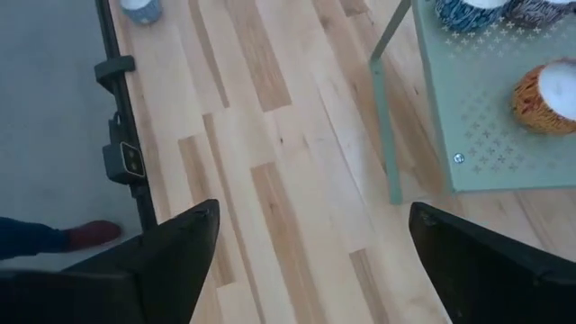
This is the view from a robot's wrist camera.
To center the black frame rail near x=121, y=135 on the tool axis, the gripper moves 9.6in left and 1.9in down.
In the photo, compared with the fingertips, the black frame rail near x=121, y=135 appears higher.
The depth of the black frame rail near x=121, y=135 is 15.7in.
